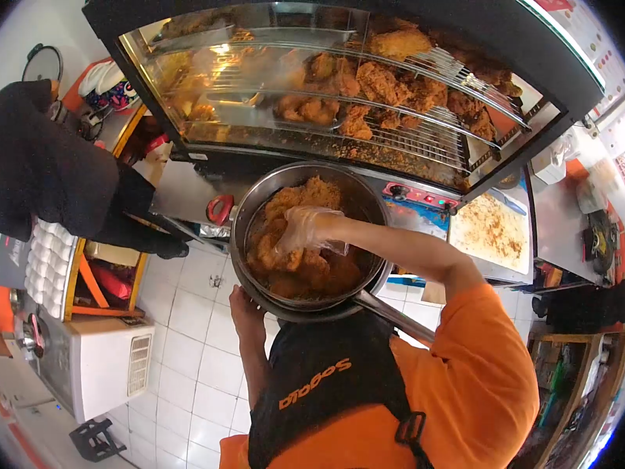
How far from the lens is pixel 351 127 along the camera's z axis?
536mm

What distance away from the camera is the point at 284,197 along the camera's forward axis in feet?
1.892

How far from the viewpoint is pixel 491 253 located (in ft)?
2.189

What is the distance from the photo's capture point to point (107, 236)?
98.5 centimetres

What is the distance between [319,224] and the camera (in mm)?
420

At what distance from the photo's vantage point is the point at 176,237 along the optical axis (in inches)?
54.71

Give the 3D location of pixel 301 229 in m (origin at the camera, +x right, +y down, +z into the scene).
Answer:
(-0.020, -0.009, 0.431)

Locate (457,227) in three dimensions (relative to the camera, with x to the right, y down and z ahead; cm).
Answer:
(47.8, -2.3, 68.5)

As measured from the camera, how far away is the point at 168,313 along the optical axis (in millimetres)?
1421

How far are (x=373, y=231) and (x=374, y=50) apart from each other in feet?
1.032

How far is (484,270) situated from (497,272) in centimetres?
6.3

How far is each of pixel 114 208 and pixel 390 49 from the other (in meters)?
1.371

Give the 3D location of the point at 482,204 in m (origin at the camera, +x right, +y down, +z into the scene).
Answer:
(0.625, -0.109, 0.713)

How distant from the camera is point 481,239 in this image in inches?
26.94

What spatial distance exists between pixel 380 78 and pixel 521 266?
849 millimetres

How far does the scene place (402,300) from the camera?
151.2 cm
